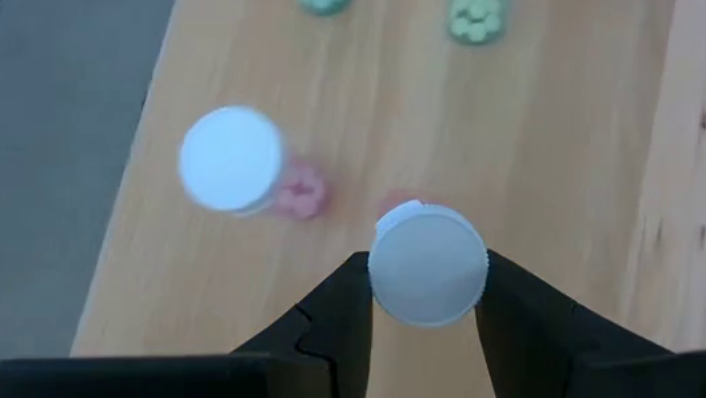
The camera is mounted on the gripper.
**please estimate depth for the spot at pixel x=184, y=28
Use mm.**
Approximately 183 mm

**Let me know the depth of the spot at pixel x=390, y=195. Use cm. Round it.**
Approximately 16 cm

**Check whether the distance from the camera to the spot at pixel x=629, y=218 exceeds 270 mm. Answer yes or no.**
No

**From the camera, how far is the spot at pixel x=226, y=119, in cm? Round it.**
Approximately 11 cm

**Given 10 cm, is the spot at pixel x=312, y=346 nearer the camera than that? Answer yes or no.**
Yes

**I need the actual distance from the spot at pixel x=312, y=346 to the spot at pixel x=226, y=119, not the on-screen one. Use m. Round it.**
Approximately 0.07 m

